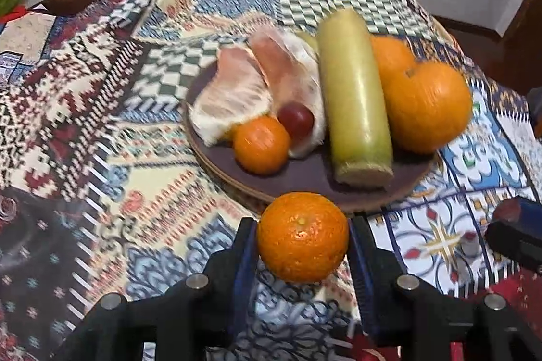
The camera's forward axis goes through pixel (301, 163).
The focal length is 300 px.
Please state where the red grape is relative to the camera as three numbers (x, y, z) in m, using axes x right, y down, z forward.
(-0.005, -0.018, 0.176)

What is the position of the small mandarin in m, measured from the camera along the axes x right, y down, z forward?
(-0.001, 0.031, 0.103)

